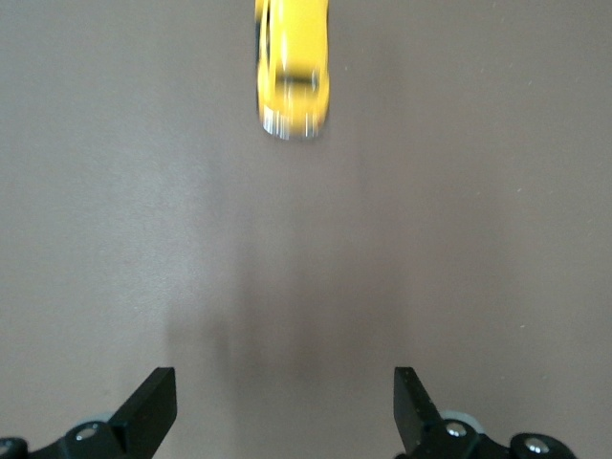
how far in front of the tool tip is the yellow beetle car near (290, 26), along the approach
A) 9.4 inches
B) 4.8 inches
C) 1.3 inches
D) 2.5 inches
D

Would the jaws have to travel up or down in the wrist-cam image to be aimed directly at the yellow beetle car?
A) up
B) down
A

